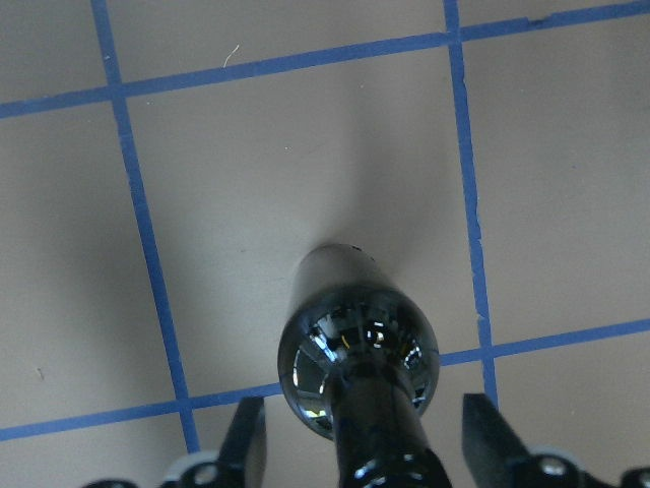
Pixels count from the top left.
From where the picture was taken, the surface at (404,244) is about 354 millimeters away.
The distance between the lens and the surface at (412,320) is 204 millimeters.
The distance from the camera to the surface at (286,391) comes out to 202 millimeters.
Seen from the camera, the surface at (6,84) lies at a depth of 326 millimeters.
